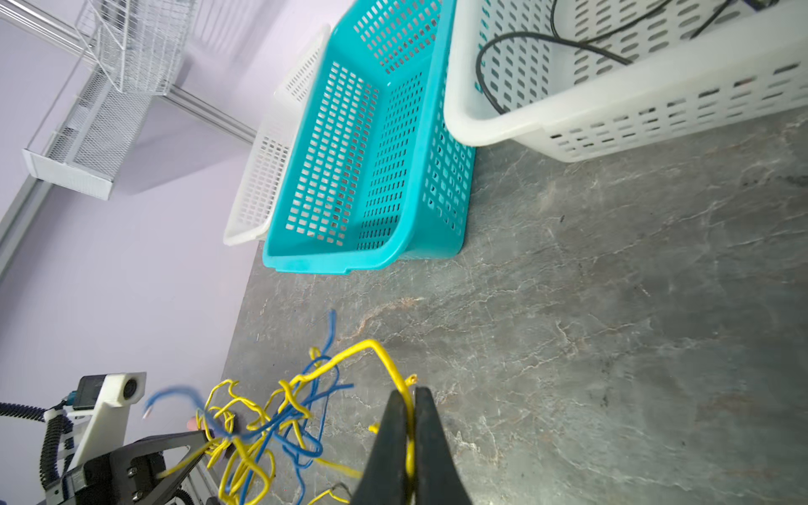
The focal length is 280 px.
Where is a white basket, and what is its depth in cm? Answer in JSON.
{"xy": [253, 205], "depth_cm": 58.0}
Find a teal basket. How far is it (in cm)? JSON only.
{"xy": [377, 183], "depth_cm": 40.5}
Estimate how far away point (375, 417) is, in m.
0.286
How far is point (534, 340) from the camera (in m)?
0.202
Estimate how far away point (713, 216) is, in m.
0.156
